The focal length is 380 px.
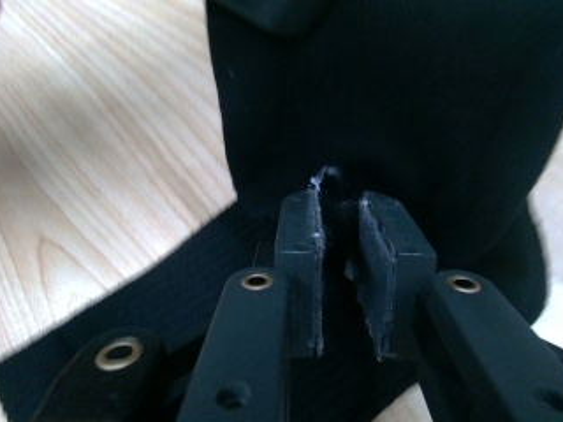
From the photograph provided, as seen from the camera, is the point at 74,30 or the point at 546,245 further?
the point at 74,30

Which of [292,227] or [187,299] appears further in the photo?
[187,299]

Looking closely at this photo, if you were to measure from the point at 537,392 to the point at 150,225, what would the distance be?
0.131 m

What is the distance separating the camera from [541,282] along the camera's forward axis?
0.099 m

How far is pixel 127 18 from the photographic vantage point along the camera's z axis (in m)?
0.218

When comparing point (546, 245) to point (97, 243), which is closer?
point (546, 245)

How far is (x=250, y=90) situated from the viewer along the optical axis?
90 mm

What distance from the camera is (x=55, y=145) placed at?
7.03 inches

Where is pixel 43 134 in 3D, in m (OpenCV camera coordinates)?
(-0.110, -0.035, 0.184)

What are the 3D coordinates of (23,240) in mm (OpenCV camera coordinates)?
(-100, 11, 156)

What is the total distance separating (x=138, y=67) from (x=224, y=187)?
92mm

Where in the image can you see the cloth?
[391,97]

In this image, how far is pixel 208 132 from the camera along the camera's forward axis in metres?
0.164

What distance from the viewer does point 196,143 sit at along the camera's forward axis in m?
0.163

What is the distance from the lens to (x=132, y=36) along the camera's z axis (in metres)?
0.209

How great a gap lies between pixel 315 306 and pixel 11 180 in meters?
0.161

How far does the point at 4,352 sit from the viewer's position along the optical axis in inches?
5.27

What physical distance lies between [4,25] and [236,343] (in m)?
0.273
